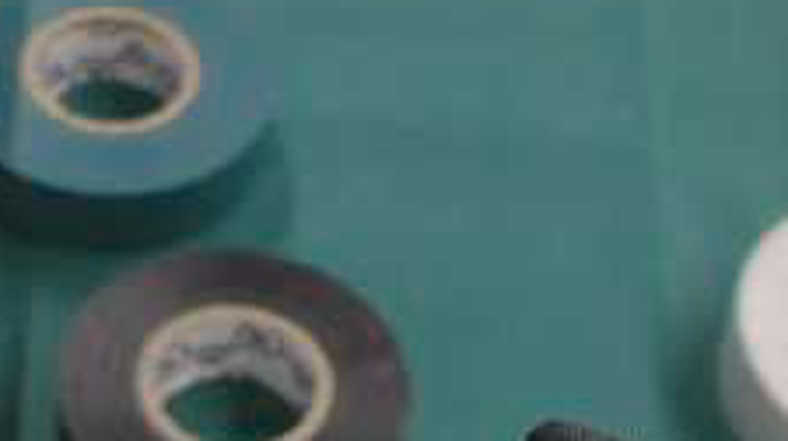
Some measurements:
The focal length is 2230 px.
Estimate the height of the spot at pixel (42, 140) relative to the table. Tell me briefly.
Its height is 0.018 m.

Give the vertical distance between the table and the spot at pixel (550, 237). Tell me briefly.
Its height is 0.000 m.

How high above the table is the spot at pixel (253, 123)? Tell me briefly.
It's 0.018 m up.

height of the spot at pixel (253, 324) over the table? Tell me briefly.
It's 0.017 m up.

